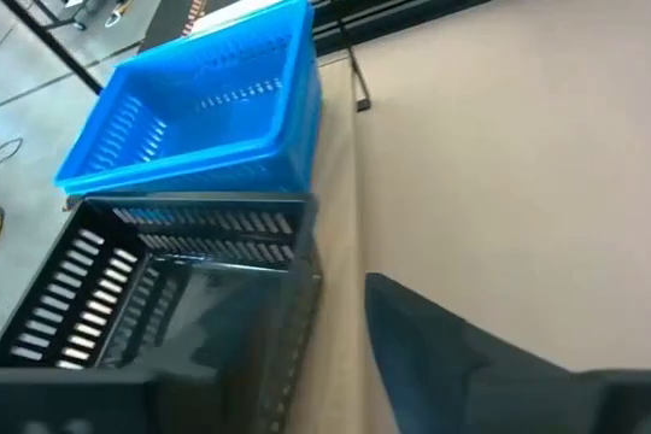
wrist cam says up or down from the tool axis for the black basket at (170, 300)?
Down
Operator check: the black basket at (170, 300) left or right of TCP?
Left
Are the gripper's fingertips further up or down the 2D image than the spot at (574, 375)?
Up
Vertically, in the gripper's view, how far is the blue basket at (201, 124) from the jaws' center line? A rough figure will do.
Up 2 cm
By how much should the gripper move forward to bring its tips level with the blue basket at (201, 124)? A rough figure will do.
About 21 cm
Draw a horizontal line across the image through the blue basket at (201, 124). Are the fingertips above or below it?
Below
